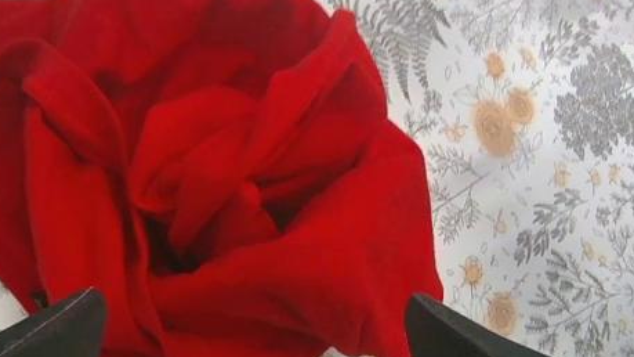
Q1. Estimate the straight-line distance from the gripper tips to the red cloth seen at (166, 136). Use cm. Just the number.
A1. 8.6

Q2. Which way must you shift to be aligned with the floral table cover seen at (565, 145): left or right?
A2. right

